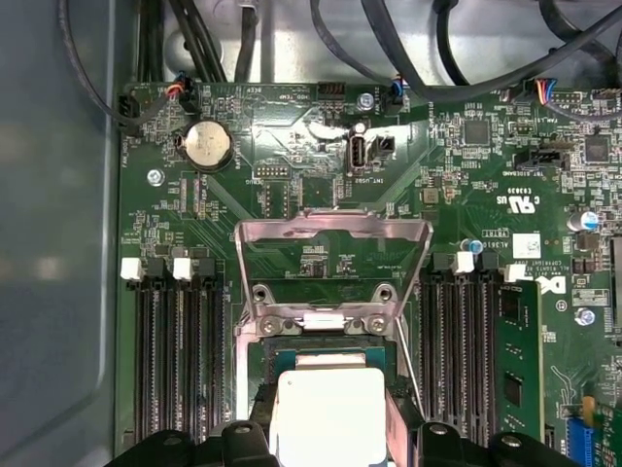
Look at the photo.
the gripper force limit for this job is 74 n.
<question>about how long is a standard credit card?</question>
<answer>a standard credit card is about 8.6 cm long.</answer>
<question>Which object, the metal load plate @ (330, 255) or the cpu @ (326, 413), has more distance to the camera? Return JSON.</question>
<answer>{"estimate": "metal load plate"}</answer>
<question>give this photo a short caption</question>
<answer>gripper working over a green server motherboard</answer>
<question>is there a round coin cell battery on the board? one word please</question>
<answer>yes</answer>
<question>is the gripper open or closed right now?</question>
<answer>it looks partly open, with its jaws on either side of the bright square chip.</answer>
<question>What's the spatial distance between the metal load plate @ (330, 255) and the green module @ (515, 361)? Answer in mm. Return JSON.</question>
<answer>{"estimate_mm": 87}</answer>
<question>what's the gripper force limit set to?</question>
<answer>74 n</answer>
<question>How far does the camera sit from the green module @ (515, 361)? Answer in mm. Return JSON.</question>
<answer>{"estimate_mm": 155}</answer>
